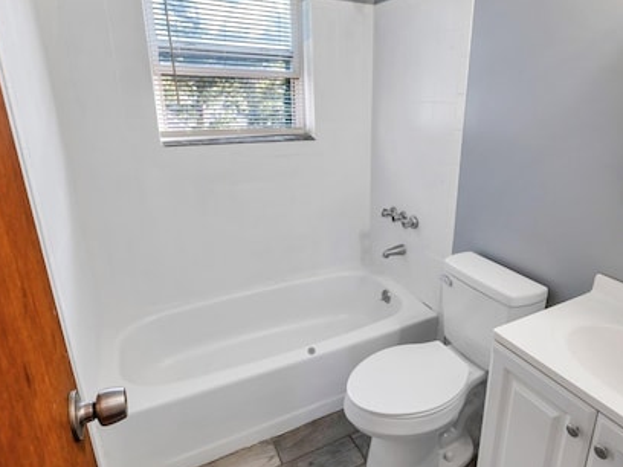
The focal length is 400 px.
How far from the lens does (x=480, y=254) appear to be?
1.70m

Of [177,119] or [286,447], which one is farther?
[177,119]

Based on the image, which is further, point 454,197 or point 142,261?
point 142,261

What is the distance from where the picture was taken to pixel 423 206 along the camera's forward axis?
6.73 feet

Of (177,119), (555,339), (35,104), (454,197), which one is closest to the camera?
(555,339)

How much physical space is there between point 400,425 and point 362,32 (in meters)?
2.01

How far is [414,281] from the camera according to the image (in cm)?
223

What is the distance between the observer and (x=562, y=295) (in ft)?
4.44

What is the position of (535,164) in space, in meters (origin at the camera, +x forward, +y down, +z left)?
(1.38, -0.26, -0.83)

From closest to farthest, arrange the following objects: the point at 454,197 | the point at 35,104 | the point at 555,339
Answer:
1. the point at 555,339
2. the point at 35,104
3. the point at 454,197

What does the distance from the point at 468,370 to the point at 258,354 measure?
4.25 ft

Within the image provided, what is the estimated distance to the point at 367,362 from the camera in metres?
1.62

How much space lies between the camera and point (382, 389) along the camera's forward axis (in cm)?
146

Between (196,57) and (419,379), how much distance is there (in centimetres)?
184

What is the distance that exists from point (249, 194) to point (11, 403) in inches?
75.0

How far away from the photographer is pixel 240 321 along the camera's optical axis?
250 centimetres

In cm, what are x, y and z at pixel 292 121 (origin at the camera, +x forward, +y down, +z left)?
(241, -66, 9)

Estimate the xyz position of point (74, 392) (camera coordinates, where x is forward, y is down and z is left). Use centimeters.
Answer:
(74, 26, 38)

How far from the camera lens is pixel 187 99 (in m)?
2.17

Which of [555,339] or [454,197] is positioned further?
[454,197]

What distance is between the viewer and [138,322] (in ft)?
7.45

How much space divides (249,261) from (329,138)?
866 millimetres

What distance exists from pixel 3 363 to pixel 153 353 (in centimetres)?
197
